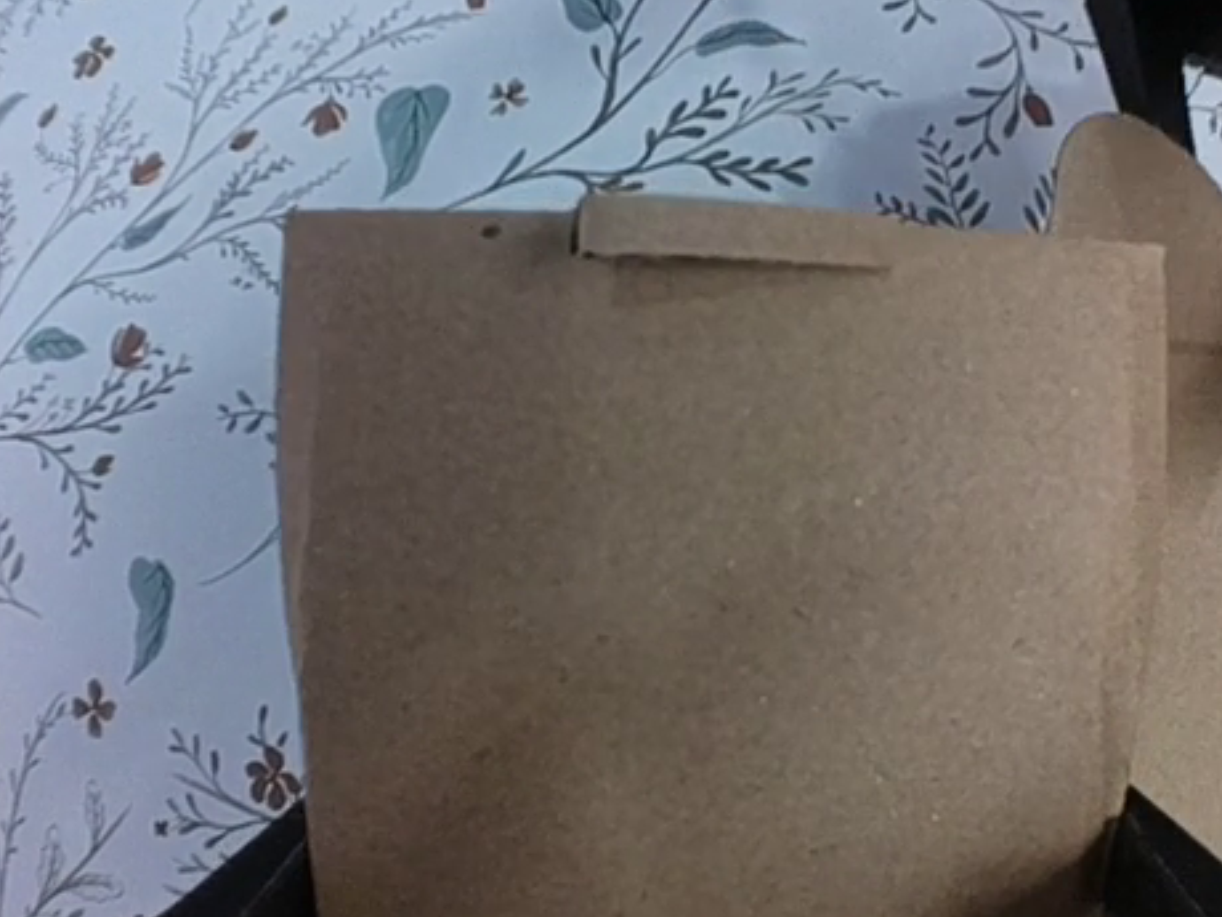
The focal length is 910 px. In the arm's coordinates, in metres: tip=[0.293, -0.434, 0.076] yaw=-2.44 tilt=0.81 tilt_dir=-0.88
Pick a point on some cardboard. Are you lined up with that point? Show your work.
Cardboard: pixel (731, 535)
Going straight down, the gripper lands at: (723, 831)
Error right in the image ≈ 0.000 m
Error up in the image ≈ 0.028 m
Image right, in the arm's axes = (cos(yaw), sin(yaw)) = (cos(-2.44), sin(-2.44)) = (-0.764, -0.645)
Image up, in the arm's axes = (-sin(yaw), cos(yaw)) = (0.645, -0.764)
Move = error right · image right + error up · image up = 0.000 · (-0.764, -0.645) + 0.028 · (0.645, -0.764) = (0.018, -0.021) m
New position = tip + move = (0.293, -0.434) + (0.018, -0.021) = (0.311, -0.455) m
Length of the move = √(0.018² + (-0.021)²) = 0.028 m
Lined up (within 0.02 m)? 0.028 ≥ 0.02, so no
